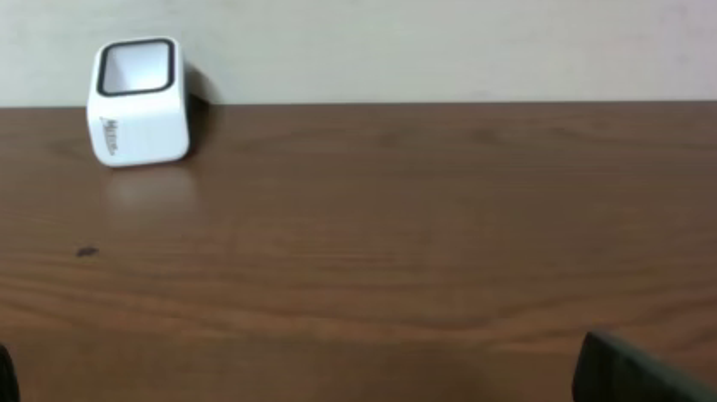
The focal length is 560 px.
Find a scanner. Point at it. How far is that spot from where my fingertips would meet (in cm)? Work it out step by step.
Where the fingertips would meet: pixel (284, 389), depth ~ 9.5 cm
Scanner: pixel (139, 105), depth ~ 48.9 cm
Forward = object depth - fingertip depth = 48.9 - 9.5 = 39.4 cm
Right of the fingertips ~ -12.9 cm
Down from the fingertips ~ -10.6 cm
Distance = sqrt(forward**2 + right**2 + down**2) = sqrt(39.4**2 + (-12.9)**2 + (-10.6)**2) = 42.8 cm
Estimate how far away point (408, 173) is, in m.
0.476
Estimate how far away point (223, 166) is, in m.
0.507
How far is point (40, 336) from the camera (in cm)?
33.8
